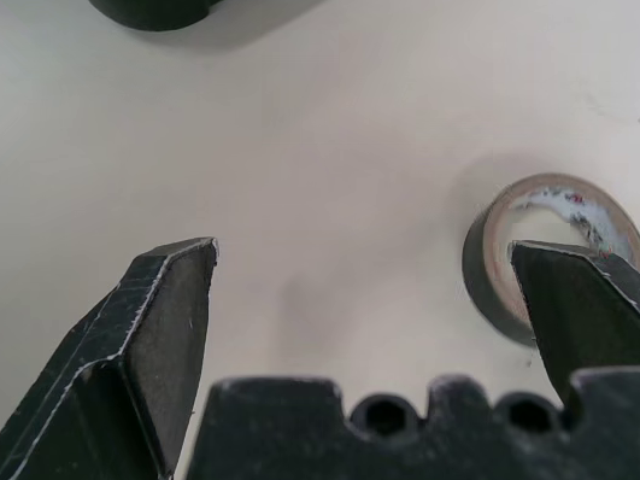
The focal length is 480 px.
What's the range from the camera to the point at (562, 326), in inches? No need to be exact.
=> 3 in
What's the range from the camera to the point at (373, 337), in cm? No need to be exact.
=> 14 cm
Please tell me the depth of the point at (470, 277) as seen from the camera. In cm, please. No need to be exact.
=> 15 cm
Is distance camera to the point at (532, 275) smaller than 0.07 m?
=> No
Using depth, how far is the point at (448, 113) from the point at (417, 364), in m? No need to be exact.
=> 0.09 m
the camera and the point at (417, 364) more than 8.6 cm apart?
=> Yes
